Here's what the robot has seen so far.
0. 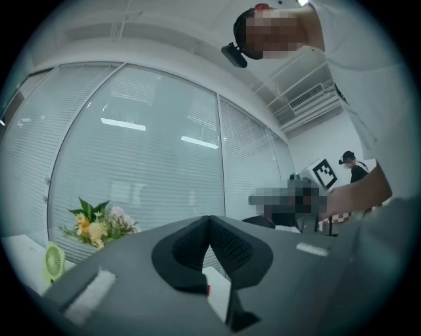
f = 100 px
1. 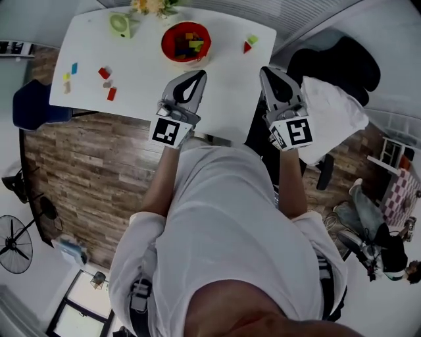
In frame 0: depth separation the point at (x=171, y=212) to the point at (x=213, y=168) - 222 mm
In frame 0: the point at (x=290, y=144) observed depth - 2164 mm
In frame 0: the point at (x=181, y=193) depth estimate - 546 mm
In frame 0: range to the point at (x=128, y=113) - 482 mm
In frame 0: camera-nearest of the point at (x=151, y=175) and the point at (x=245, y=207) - the point at (x=151, y=175)
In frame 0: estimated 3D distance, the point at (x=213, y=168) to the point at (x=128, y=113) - 693 mm
